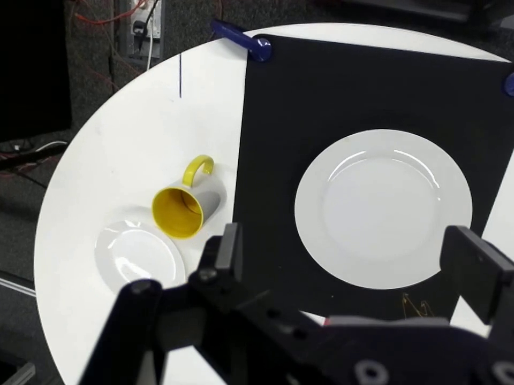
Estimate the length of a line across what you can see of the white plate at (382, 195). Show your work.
Real size: about 24.1 cm
Edges: (335, 276), (425, 139)
Size in the image = sqrt((425 - 335)^2 + (276 - 139)^2) = 164 px
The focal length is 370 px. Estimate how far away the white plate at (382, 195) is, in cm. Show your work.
Depth = focal length * real size / size in the image = 370 * 24.1 / 164 = 54.4 cm
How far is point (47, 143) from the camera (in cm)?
157.1
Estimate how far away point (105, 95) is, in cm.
144.8
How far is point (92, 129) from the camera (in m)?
0.637
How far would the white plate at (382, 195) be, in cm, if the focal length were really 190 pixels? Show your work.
Depth = focal length * real size / size in the image = 190 * 24.1 / 164 = 27.9 cm
